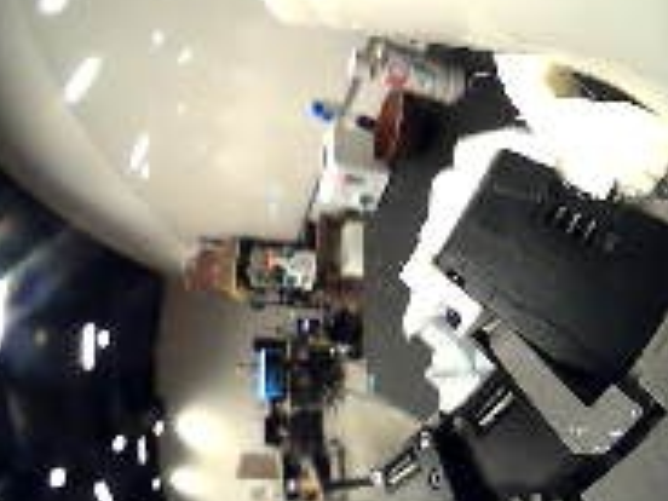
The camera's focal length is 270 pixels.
Query: The spot at (161,216) to the spot at (245,390), how far, in meters? Format: JSON
Result: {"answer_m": 4.87}
Query: Is it the spot at (226,176) or the spot at (462,92) that's farther from the camera? Format: JSON
Result: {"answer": "spot at (226,176)"}
Query: How do the spot at (212,143) and the spot at (263,223) compare, which is closer to the camera? Format: JSON
Result: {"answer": "spot at (212,143)"}
